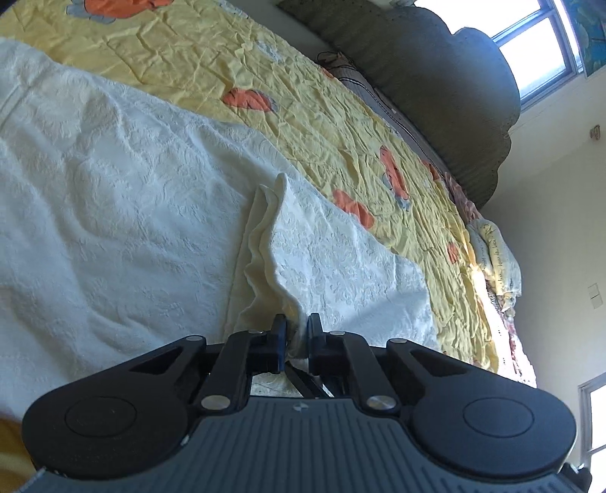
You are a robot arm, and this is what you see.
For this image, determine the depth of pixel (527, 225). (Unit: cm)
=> Close to 170.4 cm.
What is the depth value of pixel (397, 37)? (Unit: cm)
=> 103.0 cm, roughly.
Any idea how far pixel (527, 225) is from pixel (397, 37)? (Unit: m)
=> About 1.724 m, straight-line.
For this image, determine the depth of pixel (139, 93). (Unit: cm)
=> Its depth is about 17.2 cm.
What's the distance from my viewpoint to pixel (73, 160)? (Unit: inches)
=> Depth: 4.7 in.
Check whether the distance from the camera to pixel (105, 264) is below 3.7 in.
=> No.
